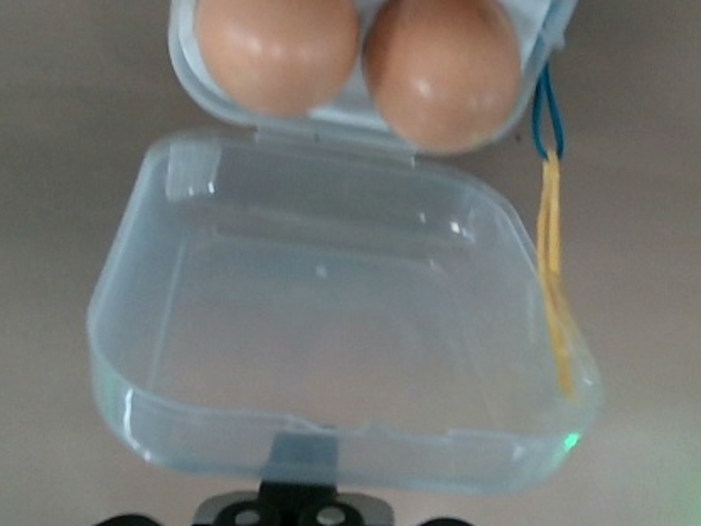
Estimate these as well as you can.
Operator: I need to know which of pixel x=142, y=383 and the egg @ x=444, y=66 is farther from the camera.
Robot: That's pixel x=142, y=383.
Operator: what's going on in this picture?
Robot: an open clear plastic container with two brown eggs in its far half sits on a plain brownish surface, with blue and yellow bands looped at its right side and part of a black gripper at the bottom edge.
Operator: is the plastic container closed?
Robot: no, it's hinged open.
